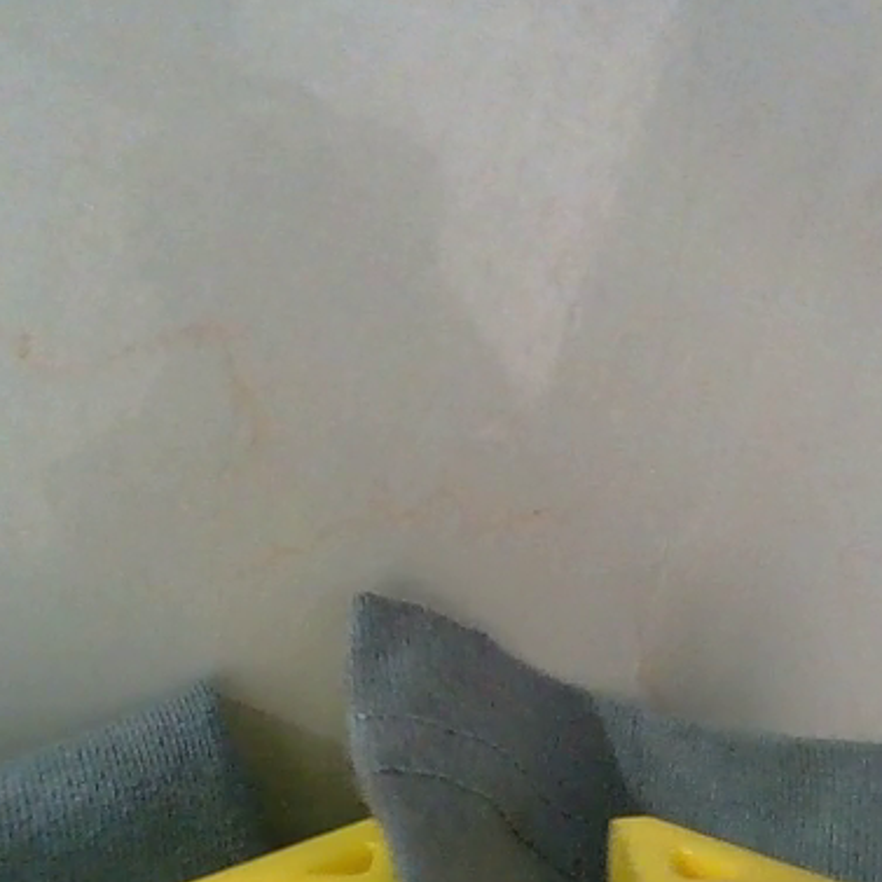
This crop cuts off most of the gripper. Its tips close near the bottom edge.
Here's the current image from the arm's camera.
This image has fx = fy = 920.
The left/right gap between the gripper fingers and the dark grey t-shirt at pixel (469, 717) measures 6 mm left.
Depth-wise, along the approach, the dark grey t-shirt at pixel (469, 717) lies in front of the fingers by 8 mm.
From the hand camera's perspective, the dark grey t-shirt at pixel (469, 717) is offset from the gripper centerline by 11 mm up.
